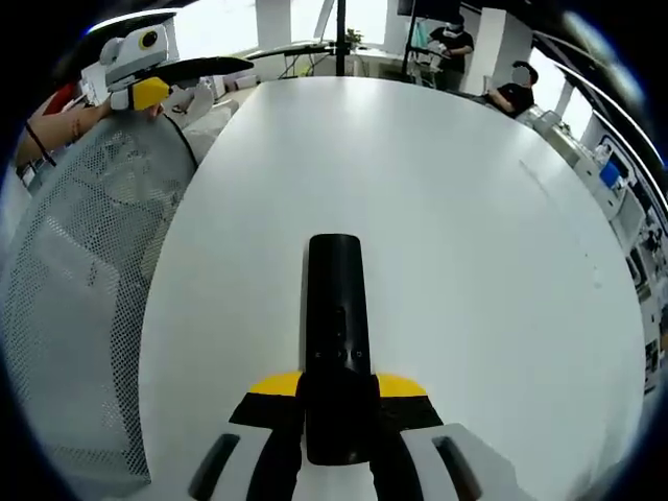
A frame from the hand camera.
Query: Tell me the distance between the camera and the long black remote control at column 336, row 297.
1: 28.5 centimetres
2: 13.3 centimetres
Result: 2
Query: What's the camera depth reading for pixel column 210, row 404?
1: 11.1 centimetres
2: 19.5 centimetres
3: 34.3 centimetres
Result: 1
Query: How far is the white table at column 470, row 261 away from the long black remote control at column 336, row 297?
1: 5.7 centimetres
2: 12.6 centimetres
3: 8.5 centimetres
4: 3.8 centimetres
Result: 2
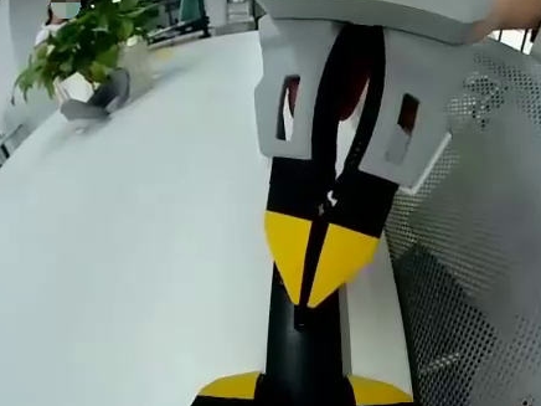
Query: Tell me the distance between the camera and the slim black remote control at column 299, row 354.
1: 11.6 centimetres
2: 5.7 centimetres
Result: 1
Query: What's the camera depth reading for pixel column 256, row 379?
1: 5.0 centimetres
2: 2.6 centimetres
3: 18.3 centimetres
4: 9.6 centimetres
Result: 4
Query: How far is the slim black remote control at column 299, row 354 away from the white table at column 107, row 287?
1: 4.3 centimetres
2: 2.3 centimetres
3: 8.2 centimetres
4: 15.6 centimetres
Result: 4
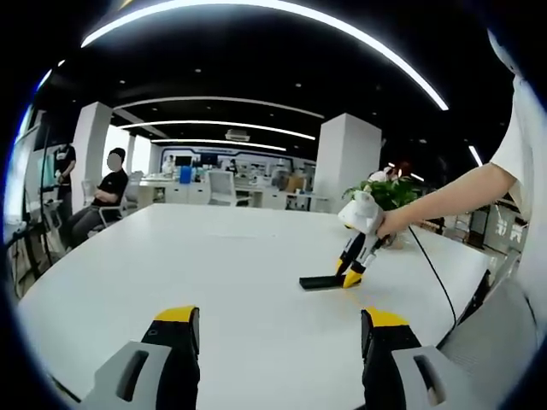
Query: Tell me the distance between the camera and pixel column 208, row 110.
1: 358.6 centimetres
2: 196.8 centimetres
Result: 1
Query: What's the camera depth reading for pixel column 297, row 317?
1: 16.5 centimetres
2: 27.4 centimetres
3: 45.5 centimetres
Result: 2
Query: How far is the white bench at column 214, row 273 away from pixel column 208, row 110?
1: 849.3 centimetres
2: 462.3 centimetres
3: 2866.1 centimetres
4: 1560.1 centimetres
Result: 2
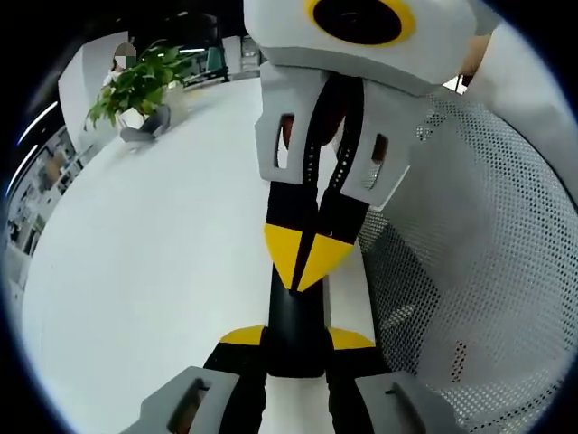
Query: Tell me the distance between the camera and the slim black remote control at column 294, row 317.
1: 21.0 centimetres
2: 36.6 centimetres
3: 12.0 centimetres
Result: 3
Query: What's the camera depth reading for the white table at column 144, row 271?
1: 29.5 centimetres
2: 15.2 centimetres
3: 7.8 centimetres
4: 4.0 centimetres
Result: 2
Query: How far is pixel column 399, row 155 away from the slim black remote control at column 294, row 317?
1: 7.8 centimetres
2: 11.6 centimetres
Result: 2
